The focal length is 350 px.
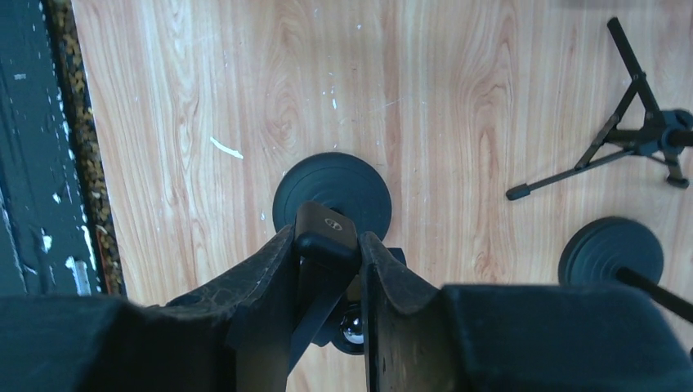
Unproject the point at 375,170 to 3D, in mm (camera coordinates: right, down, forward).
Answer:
(30, -22, 329)

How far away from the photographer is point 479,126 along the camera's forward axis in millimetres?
339

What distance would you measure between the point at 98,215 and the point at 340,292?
1.043 ft

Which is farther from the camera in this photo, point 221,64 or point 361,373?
point 361,373

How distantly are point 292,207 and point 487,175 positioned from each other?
0.641 feet

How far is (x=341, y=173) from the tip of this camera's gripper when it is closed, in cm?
17.4

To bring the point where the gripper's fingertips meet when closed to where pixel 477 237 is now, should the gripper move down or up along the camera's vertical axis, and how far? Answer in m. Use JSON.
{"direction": "down", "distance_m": 0.027}

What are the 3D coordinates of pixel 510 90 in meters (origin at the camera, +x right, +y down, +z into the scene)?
(0.161, -0.100, 0.335)

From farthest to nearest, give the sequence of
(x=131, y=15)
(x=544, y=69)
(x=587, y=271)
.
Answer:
(x=587, y=271) → (x=544, y=69) → (x=131, y=15)

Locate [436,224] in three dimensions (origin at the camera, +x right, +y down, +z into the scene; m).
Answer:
(0.095, 0.031, 0.355)

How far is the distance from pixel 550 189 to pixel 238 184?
31.4 centimetres

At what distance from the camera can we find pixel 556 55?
33.3cm

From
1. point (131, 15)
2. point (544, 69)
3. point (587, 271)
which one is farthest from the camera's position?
point (587, 271)

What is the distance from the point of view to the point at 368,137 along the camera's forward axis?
13.02 inches

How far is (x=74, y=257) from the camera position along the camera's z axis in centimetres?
32.7

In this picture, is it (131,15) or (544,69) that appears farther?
(544,69)

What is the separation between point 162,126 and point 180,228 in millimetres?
94

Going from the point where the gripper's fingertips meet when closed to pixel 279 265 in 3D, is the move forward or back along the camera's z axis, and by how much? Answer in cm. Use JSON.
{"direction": "back", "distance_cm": 4.9}

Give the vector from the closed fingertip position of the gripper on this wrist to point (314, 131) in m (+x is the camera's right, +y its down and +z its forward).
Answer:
(-0.021, -0.076, 0.175)

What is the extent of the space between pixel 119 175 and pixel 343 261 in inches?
11.16

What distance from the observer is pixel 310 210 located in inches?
5.51

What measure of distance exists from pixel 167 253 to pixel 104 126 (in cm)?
12.6

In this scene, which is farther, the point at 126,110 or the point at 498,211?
the point at 498,211

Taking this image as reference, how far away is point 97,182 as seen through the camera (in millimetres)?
330

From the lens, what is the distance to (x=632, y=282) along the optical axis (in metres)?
0.349

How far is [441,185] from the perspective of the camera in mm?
348

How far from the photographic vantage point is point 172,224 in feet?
1.078
